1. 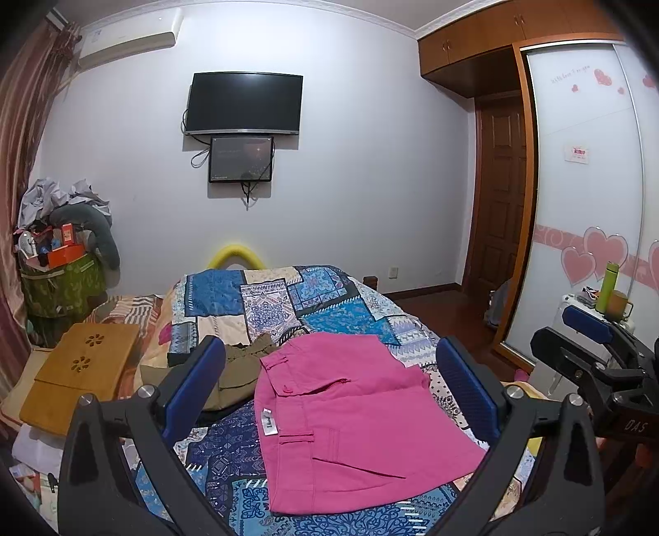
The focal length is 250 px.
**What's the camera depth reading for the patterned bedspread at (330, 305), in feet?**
2.8

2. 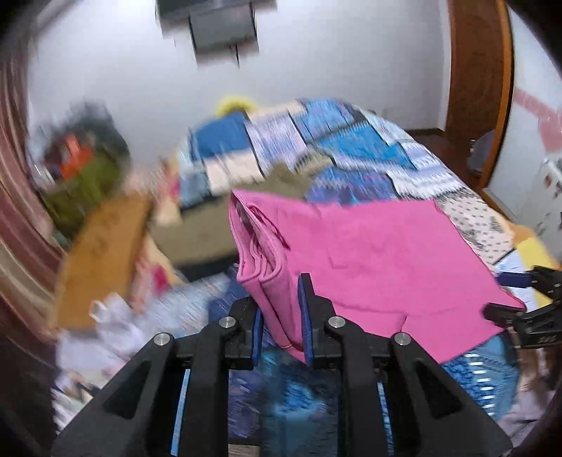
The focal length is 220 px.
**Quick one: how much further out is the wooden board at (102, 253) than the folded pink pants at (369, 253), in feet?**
0.9

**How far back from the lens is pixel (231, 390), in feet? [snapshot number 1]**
1.5

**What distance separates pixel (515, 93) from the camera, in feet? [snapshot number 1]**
4.5

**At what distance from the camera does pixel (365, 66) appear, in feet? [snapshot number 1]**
4.9

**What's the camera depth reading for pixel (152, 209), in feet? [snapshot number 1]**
4.3

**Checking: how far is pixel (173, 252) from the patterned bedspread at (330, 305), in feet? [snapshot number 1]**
4.0

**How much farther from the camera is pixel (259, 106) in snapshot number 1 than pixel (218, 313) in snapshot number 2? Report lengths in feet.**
3.3

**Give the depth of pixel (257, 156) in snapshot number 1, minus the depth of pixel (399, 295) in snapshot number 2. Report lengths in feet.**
4.1

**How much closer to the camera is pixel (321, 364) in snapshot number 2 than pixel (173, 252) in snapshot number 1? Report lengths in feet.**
4.5

